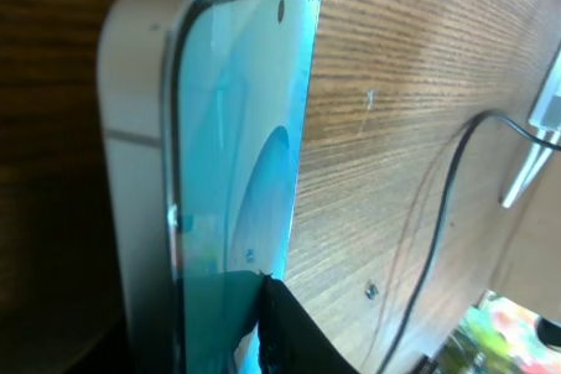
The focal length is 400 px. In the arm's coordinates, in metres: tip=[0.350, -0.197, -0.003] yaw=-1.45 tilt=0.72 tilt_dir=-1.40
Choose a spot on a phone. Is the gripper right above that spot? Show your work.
Phone: pixel (208, 39)
Where the gripper would land: (217, 298)
Gap right in the picture: about -0.016 m
Gap up in the picture: about 0.062 m
Picture right, in the arm's axes = (cos(yaw), sin(yaw)) = (cos(-1.45), sin(-1.45)) = (0.121, -0.993)
Picture up, in the arm's axes = (-sin(yaw), cos(yaw)) = (0.993, 0.121)
Move = gap right * picture right + gap up * picture up = -0.016 * (0.121, -0.993) + 0.062 * (0.993, 0.121) = (0.060, 0.023) m
Target = tip + move = (0.350, -0.197) + (0.060, 0.023) = (0.410, -0.174) m
Distance to move = sqrt(0.060^2 + 0.023^2) = 0.064 m
Lined up (within 0.02 m)? 0.064 >= 0.02, so no
